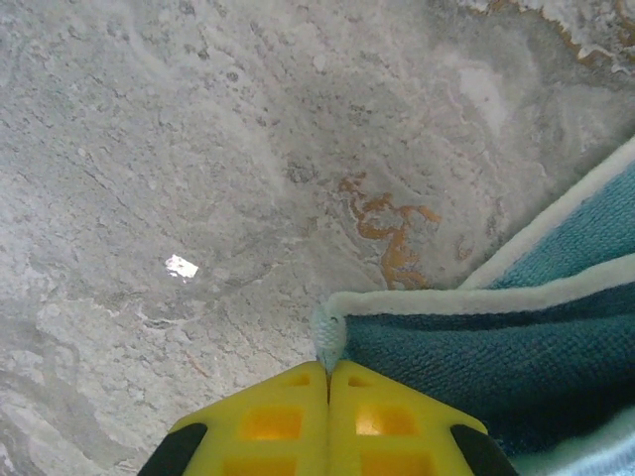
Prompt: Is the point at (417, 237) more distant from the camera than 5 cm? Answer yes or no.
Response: yes

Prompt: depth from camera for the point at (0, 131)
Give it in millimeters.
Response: about 96 mm

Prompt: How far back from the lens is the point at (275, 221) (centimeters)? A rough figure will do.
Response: about 10 cm

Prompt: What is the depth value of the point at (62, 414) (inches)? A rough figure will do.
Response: about 5 in

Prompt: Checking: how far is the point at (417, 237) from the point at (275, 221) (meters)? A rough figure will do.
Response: about 0.04 m

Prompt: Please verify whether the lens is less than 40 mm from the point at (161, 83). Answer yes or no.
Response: no

